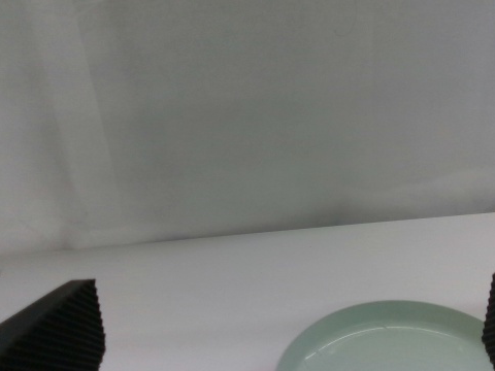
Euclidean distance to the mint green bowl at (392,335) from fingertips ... 31.1 cm.
